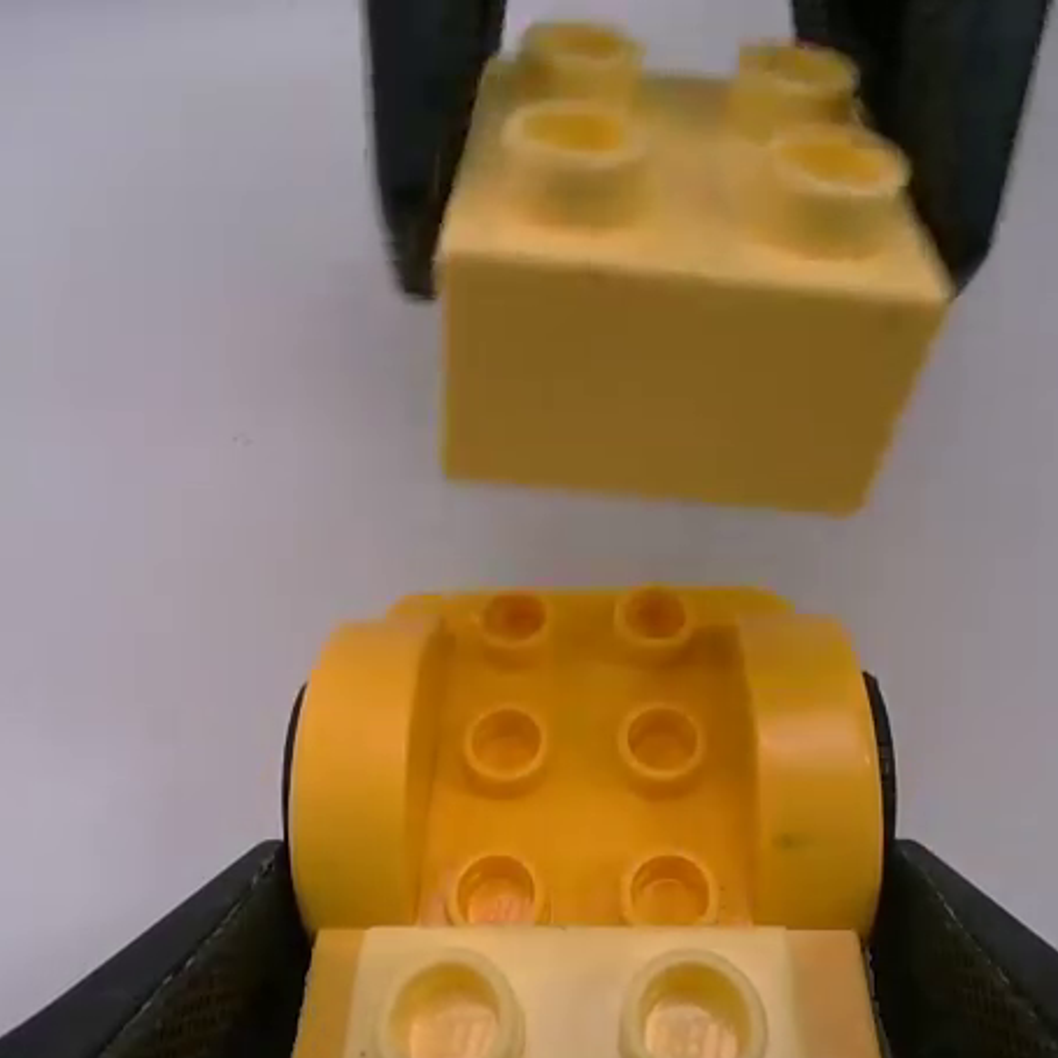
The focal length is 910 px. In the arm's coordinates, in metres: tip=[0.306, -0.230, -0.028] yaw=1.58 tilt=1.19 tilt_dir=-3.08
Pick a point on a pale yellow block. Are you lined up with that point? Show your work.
Pale yellow block: pixel (566, 1019)
Going straight down, the gripper lands at: (578, 896)
Error right in the image: about 0.002 m
Error up in the image: about -0.020 m
Image right, in the arm's axes = (cos(yaw), sin(yaw)) = (cos(1.58), sin(1.58)) = (-0.009, 1.000)
Image up, in the arm's axes = (-sin(yaw), cos(yaw)) = (-1.000, -0.009)
Move = error right * image right + error up * image up = 0.002 * (-0.009, 1.000) + (-0.020) * (-1.000, -0.009) = (0.020, 0.002) m
New position = tip + move = (0.306, -0.230) + (0.020, 0.002) = (0.326, -0.228) m
Distance to move = sqrt(0.020^2 + 0.002^2) = 0.02010 m
Lined up (within 0.02 m)? 0.02010 >= 0.02, so no
